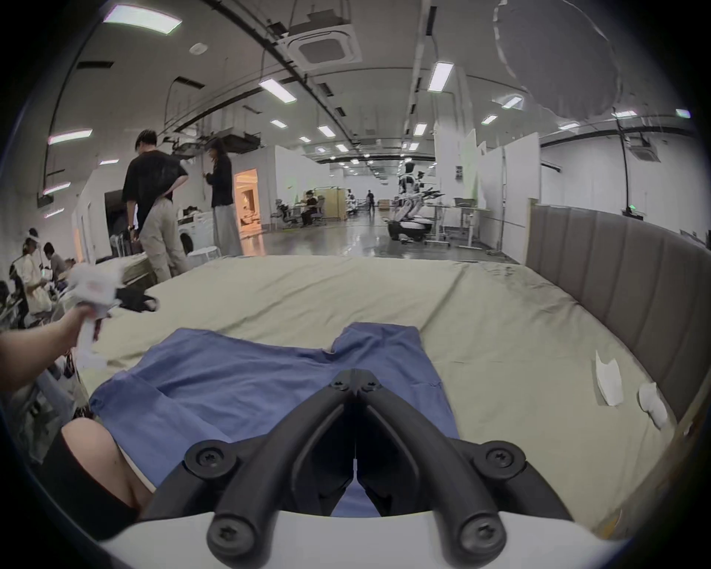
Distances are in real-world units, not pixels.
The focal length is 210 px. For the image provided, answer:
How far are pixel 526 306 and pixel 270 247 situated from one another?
446.5 cm

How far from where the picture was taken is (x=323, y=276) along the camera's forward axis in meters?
0.825

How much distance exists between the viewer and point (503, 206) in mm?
2680

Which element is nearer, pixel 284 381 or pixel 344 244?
pixel 284 381

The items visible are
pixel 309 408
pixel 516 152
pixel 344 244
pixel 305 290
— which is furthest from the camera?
pixel 344 244

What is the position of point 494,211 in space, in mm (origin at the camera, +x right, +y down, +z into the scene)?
(2393, -1264, 2974)

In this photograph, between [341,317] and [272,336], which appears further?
[341,317]

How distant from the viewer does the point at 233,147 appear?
5.417 metres

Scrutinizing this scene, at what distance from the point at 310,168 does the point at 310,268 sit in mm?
8010

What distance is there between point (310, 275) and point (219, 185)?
187.1 cm

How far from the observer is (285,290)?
0.699m

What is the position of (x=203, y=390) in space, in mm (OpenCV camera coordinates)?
(-262, 182, 271)

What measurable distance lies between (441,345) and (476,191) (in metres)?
3.646

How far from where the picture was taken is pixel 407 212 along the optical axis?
3915mm

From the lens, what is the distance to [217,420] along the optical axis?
22.0cm

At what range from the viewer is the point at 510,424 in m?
0.209

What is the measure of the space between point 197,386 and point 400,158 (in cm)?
850.4

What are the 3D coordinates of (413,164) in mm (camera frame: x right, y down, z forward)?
(1131, -2335, 3576)

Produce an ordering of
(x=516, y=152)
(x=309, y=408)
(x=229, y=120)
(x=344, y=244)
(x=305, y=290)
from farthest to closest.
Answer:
(x=229, y=120) → (x=344, y=244) → (x=516, y=152) → (x=305, y=290) → (x=309, y=408)

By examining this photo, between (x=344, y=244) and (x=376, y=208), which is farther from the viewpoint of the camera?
(x=376, y=208)

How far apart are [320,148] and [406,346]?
29.087ft

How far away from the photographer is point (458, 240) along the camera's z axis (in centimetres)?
394.4

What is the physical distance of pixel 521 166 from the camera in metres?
1.939
